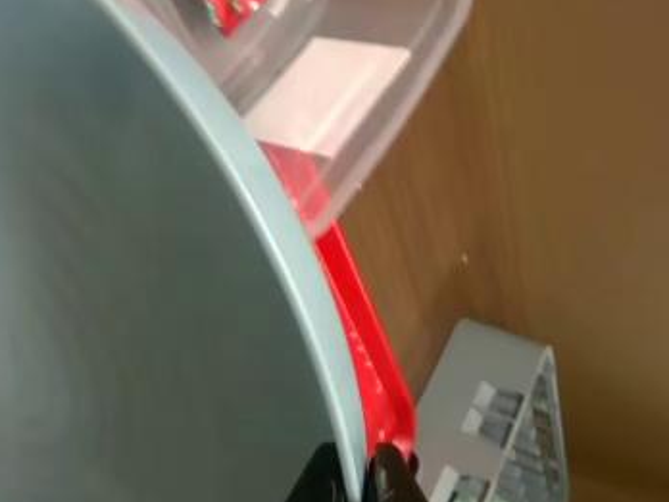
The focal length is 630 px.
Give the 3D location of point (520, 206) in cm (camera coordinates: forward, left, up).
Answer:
(75.4, -22.7, 5.4)

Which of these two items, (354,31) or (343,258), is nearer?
(354,31)

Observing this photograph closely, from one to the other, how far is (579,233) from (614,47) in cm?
25.2

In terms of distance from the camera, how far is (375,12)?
34.2 centimetres

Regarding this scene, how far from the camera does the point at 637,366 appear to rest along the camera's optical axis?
86.9cm

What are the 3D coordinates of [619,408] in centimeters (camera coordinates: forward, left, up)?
(96.4, -45.3, -25.0)

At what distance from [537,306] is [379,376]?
42.6 centimetres

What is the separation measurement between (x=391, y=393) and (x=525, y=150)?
314 mm

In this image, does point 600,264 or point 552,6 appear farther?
point 600,264

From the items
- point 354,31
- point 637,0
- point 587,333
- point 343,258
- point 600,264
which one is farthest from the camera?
point 587,333

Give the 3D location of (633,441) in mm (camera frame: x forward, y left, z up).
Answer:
(1011, -498, -317)

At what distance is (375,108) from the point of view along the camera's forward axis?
29.2cm

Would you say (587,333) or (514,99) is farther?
(587,333)

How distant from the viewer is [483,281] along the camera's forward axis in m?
0.74

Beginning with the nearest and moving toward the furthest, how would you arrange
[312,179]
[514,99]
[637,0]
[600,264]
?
1. [312,179]
2. [637,0]
3. [514,99]
4. [600,264]

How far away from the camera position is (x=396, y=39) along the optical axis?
12.62 inches

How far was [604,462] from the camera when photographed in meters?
1.10

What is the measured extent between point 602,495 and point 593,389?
12.11 inches

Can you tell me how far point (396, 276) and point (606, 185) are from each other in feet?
0.93

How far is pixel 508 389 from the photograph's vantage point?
2.051ft

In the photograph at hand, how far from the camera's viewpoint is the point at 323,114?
300mm

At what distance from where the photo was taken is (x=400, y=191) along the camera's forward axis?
1.732 ft

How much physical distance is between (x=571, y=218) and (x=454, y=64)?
26.8 centimetres
